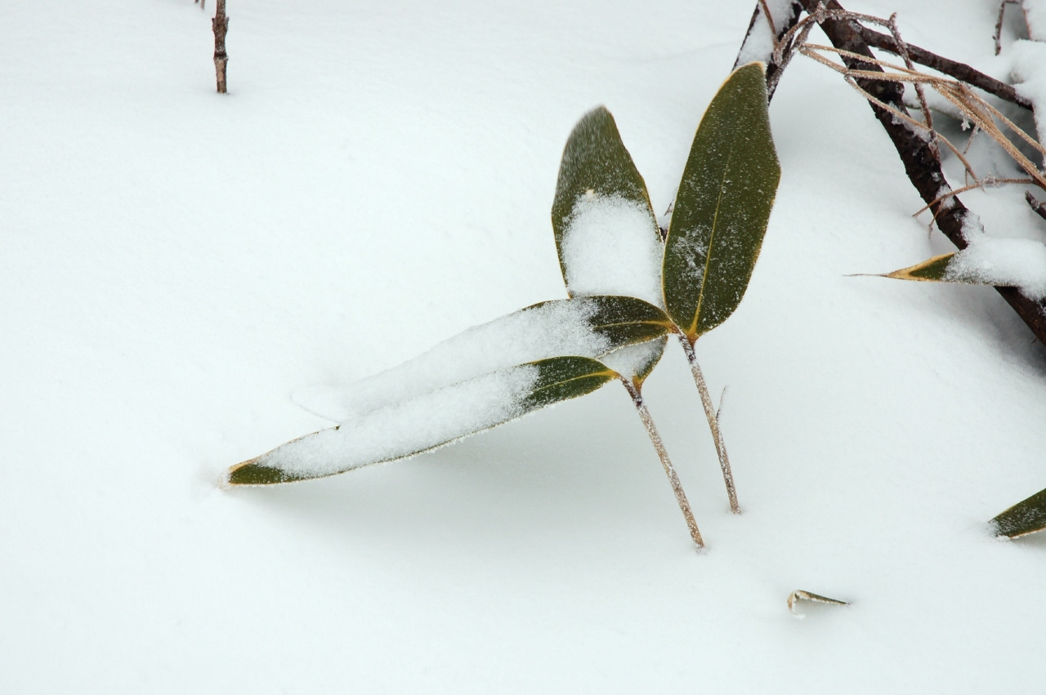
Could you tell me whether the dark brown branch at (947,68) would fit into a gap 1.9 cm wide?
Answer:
Yes.
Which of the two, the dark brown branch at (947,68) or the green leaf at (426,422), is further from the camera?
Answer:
The dark brown branch is further.
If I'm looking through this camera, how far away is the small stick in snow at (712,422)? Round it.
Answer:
Around 45 cm.
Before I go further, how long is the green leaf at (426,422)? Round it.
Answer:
My estimate is 17 cm.
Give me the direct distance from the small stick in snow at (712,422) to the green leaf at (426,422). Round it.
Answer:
Looks like 13 cm.
